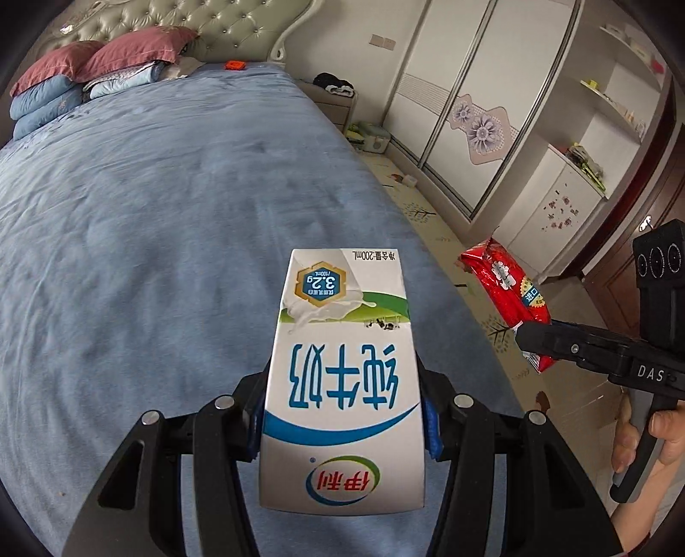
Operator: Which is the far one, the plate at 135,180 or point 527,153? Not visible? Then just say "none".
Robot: none
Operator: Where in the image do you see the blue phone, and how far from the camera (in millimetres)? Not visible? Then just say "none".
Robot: none
